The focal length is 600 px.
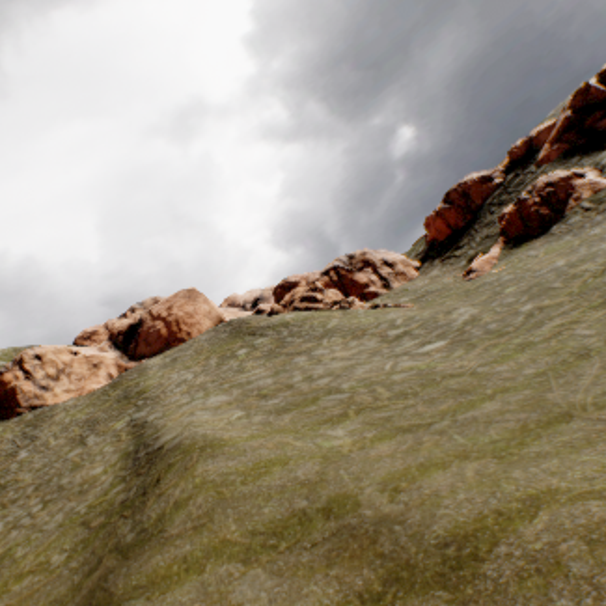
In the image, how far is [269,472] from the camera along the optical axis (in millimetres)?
16466

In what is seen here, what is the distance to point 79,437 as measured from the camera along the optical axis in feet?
106

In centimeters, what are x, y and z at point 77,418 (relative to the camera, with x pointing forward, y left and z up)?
(3755, 1505, -777)

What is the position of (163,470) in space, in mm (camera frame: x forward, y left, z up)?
(19656, 4833, -5793)

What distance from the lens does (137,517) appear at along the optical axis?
1728 centimetres

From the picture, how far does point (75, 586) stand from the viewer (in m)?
15.7

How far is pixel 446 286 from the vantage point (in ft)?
138

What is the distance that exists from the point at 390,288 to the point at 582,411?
3633 cm

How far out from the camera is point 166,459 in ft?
67.3

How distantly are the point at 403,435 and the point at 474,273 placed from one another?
24968 millimetres

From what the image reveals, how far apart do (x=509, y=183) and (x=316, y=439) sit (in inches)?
1533

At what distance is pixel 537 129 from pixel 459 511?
46.1 m

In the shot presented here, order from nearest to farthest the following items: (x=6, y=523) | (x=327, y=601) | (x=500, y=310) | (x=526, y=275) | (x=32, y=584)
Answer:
(x=327, y=601)
(x=32, y=584)
(x=6, y=523)
(x=500, y=310)
(x=526, y=275)

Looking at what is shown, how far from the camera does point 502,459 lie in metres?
13.7

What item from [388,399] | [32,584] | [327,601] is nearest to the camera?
[327,601]

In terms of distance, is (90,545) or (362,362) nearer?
(90,545)

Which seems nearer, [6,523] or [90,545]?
[90,545]

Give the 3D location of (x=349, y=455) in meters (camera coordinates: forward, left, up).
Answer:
(16.31, -1.17, -4.20)

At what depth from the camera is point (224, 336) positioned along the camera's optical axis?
42809mm

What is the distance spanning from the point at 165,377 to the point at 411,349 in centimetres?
1743

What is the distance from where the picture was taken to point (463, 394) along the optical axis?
62.5 feet

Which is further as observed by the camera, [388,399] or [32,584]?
[388,399]

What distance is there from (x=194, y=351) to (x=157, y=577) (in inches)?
1181
